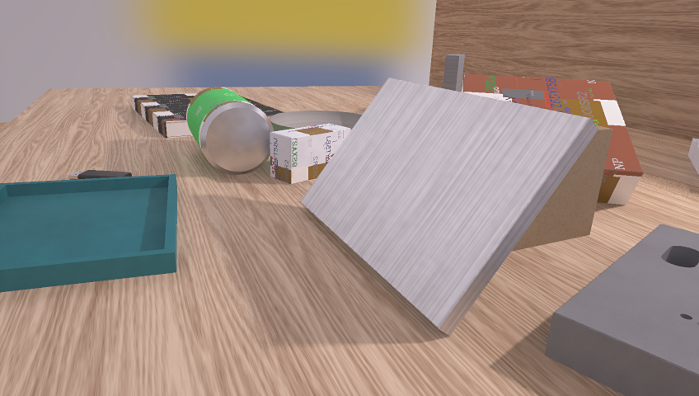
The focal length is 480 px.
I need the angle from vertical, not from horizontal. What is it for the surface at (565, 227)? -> about 0°
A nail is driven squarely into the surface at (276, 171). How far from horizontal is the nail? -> about 0°
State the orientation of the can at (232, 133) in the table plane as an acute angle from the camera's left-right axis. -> about 66°
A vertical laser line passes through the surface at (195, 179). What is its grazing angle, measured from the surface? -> about 90°
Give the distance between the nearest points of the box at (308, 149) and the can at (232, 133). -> about 0.8 cm
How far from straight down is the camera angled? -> about 71°
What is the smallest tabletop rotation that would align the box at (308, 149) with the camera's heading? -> about 43°
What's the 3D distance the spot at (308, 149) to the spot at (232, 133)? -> about 6.8 cm
